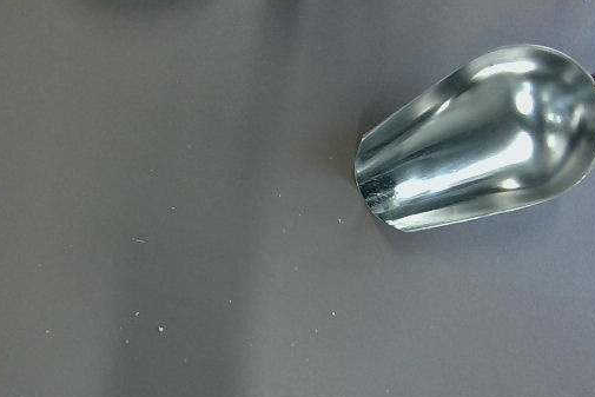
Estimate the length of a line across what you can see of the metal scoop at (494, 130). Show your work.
Real size ≈ 9.5 cm
Edges: (477, 59), (514, 208)
Size in pixels = √((514 - 477)² + (208 - 59)²) = 154 px
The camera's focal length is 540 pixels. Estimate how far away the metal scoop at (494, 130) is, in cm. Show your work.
Depth = focal length · real size / size in pixels = 540 · 9.5 / 154 = 33.3 cm
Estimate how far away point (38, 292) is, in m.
0.379
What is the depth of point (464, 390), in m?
0.359
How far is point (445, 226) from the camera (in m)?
0.365
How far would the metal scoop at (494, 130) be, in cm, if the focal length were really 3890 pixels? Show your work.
Depth = focal length · real size / size in pixels = 3890 · 9.5 / 154 = 240.0 cm
